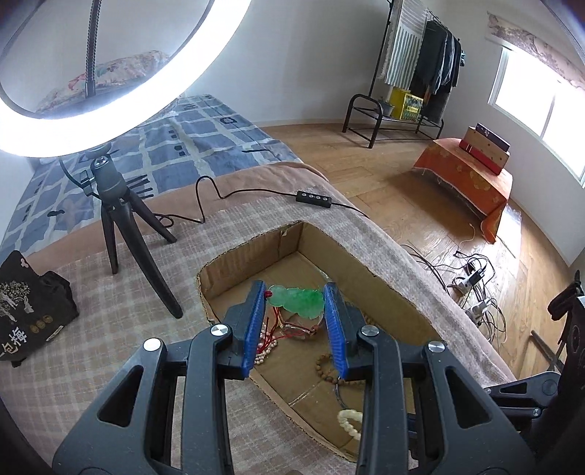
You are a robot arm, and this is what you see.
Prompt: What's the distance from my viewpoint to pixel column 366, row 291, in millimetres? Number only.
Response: 265

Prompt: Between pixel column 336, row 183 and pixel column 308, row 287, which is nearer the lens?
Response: pixel column 308, row 287

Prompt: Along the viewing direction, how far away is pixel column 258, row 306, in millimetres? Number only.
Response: 99

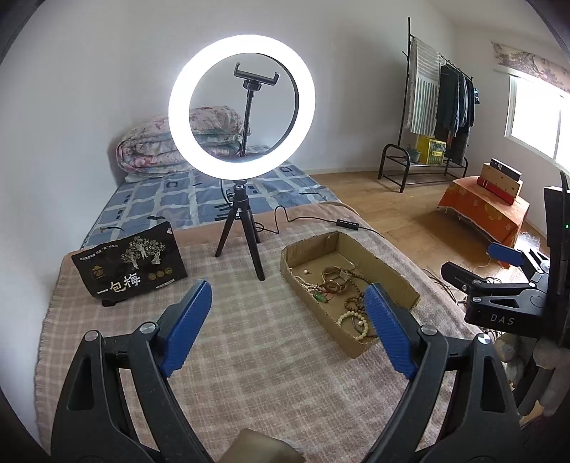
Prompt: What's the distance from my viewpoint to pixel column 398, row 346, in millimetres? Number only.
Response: 72

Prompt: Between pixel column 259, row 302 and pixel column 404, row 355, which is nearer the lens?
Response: pixel column 404, row 355

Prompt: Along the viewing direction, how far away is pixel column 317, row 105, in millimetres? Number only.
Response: 1653

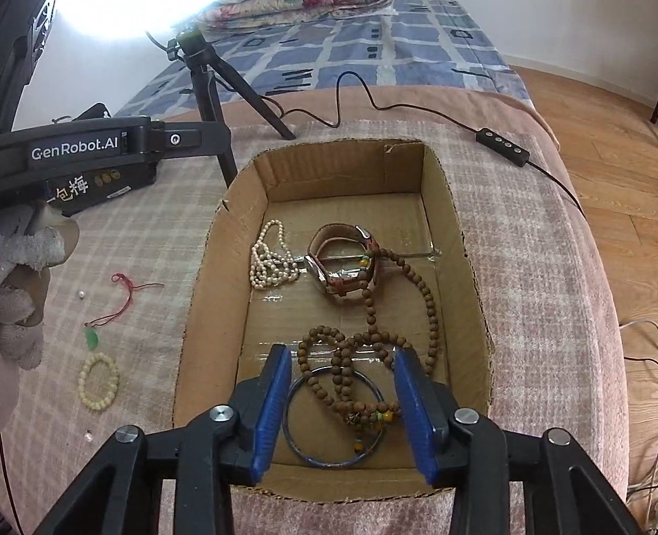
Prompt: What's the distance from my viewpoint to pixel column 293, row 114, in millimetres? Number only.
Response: 427

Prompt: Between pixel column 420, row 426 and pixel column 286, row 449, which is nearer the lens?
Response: pixel column 420, row 426

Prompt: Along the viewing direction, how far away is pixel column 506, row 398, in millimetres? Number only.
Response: 188

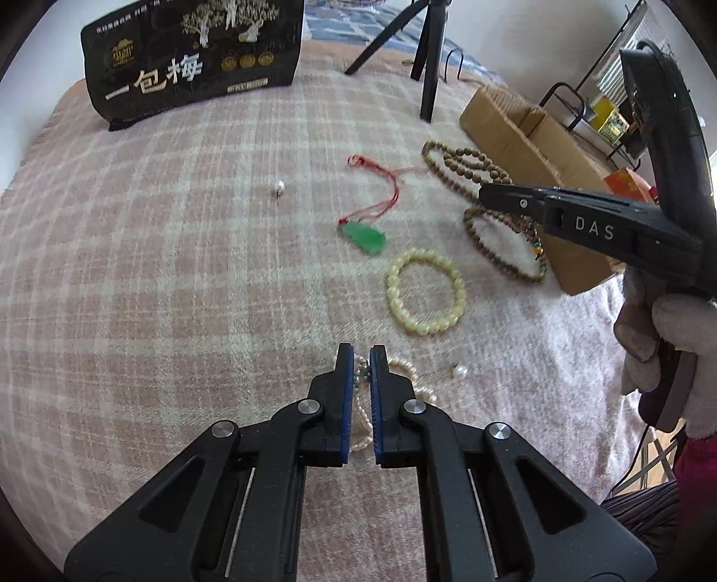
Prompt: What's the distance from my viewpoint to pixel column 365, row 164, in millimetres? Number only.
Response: 216

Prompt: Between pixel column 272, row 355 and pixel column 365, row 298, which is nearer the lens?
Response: pixel column 272, row 355

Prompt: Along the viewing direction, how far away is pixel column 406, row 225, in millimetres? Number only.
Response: 198

